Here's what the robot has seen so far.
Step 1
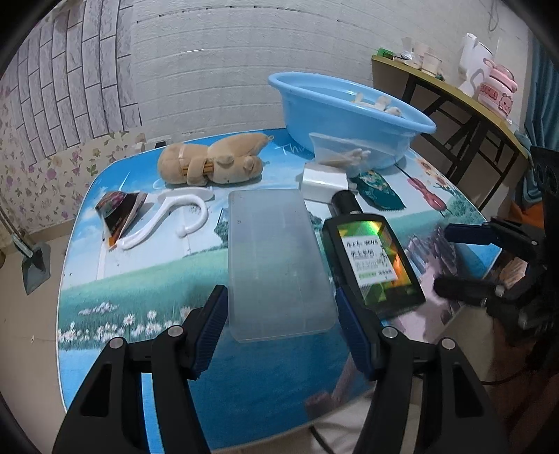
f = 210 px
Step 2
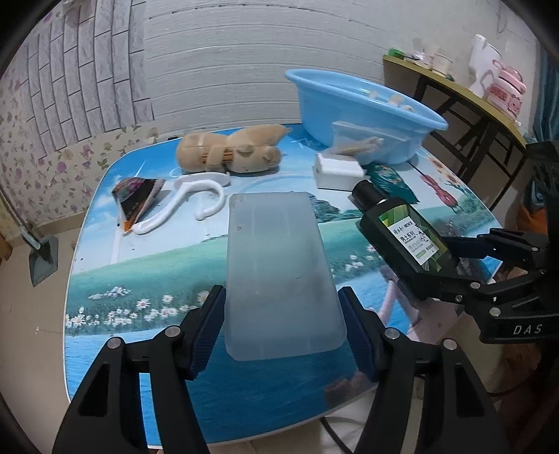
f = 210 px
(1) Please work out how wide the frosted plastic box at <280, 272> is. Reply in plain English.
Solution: I'd estimate 58 mm.
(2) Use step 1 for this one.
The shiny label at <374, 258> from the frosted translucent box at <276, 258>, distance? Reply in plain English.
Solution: Estimated: 73 mm.
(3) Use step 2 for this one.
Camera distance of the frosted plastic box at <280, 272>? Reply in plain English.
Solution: It's roughly 113 mm from the lens.
